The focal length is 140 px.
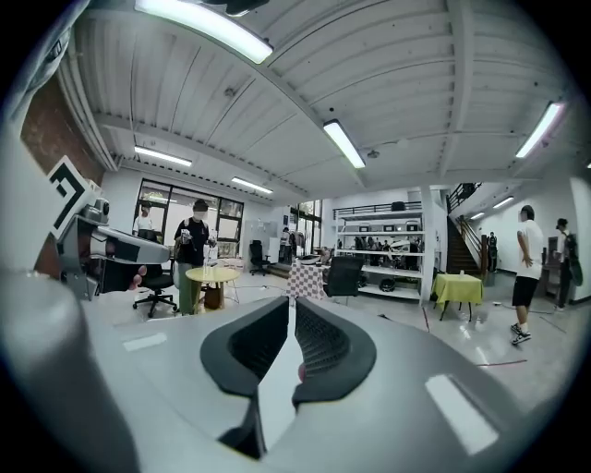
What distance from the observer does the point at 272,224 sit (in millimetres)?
5671

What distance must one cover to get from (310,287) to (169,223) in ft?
15.347

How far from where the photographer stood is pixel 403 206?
99.92 inches

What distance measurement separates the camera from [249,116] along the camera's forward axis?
1.727 m

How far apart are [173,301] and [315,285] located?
236.7 cm

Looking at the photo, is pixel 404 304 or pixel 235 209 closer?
pixel 404 304

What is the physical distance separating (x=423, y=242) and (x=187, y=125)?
5.177m

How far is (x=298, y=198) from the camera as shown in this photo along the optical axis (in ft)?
16.582

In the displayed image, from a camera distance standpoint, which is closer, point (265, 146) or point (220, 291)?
point (220, 291)

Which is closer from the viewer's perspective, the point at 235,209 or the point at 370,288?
the point at 370,288

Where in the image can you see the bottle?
[301,372]

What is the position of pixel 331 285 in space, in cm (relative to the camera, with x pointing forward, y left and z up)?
(187.2, -53.5, -73.7)

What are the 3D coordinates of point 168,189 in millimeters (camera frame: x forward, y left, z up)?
(3571, 4038, 1391)

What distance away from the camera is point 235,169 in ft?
11.293

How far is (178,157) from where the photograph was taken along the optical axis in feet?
7.056

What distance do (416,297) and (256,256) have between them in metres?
4.665

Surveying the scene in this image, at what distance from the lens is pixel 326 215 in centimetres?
613.6

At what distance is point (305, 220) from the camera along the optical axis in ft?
19.096
